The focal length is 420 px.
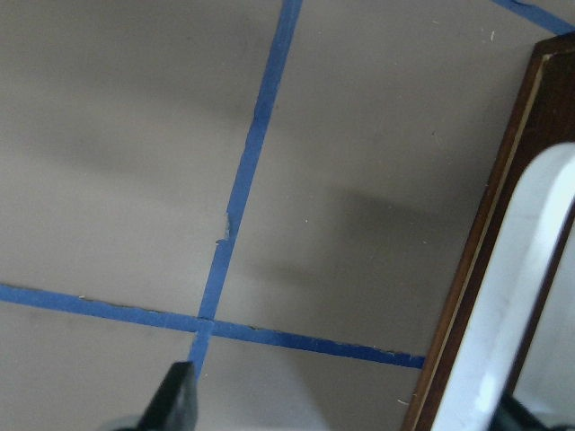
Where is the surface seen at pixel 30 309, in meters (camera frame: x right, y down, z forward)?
(-0.143, 0.053, 0.226)

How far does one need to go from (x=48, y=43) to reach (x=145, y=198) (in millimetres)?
89

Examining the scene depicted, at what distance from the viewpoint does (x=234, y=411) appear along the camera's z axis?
0.269 m

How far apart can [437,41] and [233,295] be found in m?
0.199

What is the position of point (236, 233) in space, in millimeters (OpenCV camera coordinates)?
(-33, 12, 246)

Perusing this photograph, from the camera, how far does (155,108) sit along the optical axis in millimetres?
222

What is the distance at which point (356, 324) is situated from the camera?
0.914 ft

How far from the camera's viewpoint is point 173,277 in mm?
242

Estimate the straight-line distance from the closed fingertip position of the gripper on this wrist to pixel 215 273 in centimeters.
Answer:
10.7

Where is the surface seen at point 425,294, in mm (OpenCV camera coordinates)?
(92, 57, 288)

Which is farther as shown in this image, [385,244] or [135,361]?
[385,244]

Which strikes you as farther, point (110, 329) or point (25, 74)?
point (110, 329)

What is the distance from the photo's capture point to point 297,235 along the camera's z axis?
256 millimetres

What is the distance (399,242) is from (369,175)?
5.1 cm

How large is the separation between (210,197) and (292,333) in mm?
103

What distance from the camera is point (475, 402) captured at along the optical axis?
126mm

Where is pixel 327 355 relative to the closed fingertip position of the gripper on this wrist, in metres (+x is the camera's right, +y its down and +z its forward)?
(0.013, 0.035, 0.118)

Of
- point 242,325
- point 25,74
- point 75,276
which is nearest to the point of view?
point 25,74

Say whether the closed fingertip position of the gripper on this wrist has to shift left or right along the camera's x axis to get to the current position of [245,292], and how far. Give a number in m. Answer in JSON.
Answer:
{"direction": "left", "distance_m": 0.040}

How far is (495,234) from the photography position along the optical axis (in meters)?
0.266

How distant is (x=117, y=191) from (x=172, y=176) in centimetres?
3.0

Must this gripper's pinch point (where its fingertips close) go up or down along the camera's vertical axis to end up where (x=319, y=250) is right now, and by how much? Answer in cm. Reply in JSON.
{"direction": "up", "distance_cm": 3.7}

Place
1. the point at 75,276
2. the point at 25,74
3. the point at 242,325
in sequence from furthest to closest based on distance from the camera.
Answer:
1. the point at 242,325
2. the point at 75,276
3. the point at 25,74

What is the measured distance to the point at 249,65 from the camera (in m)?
0.229

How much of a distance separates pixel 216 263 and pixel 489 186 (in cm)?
18.7

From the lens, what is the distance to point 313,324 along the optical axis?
0.887ft

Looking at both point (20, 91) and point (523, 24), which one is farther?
point (523, 24)
